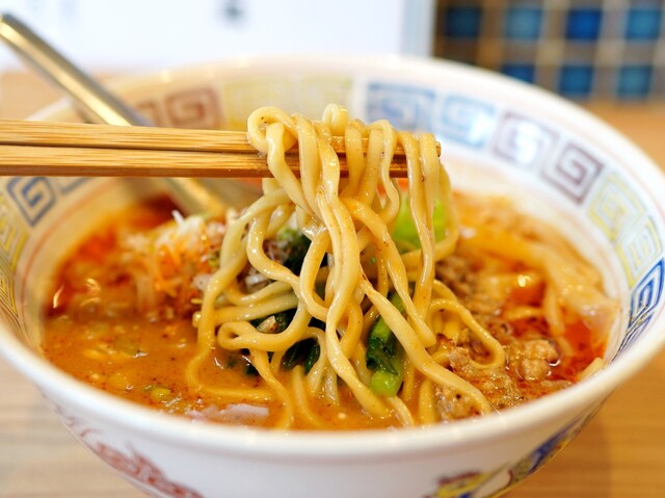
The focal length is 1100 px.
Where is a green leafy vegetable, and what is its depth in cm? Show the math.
Pixel: (384, 356)
Endpoints: (383, 395), (394, 292)
Size in pixels = √((394 - 383)² + (395 - 292)²) = 104 px
Real size ≈ 2.7 cm
Distance from the camera = focal length × real size / size in pixels = 1100 × 2.7 / 104 = 28.6 cm
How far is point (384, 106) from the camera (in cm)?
38.9
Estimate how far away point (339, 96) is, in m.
0.390
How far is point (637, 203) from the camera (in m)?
0.317
